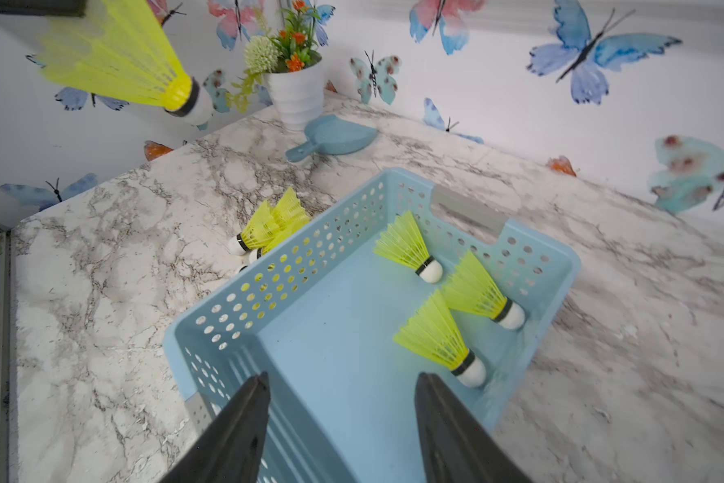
* **the shuttlecock seen at [429, 334] lateral offset:** right: 0.080 m
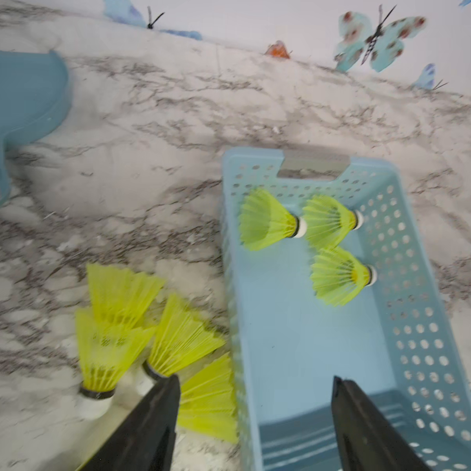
* **the shuttlecock seen at [340, 277] lateral offset:** right: 0.099 m
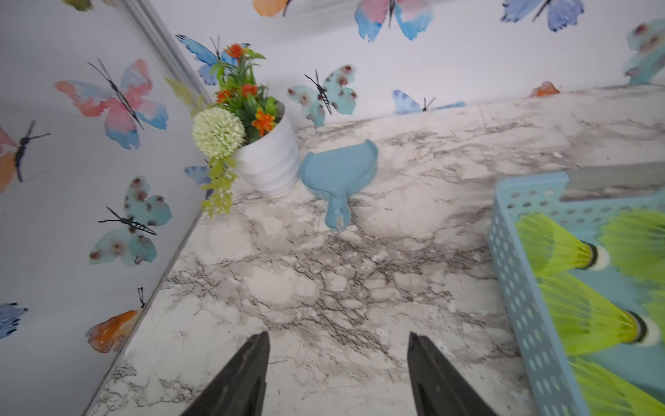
* **the light blue storage box seen at [525, 194] lateral offset:** right: 0.197 m
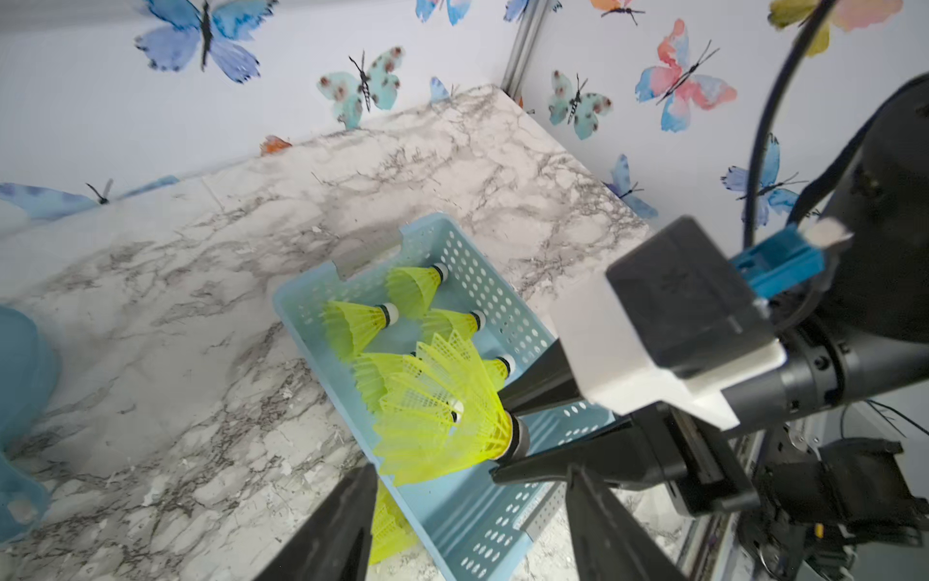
* **the light blue storage box seen at [475, 521] lateral offset:** right: 0.007 m
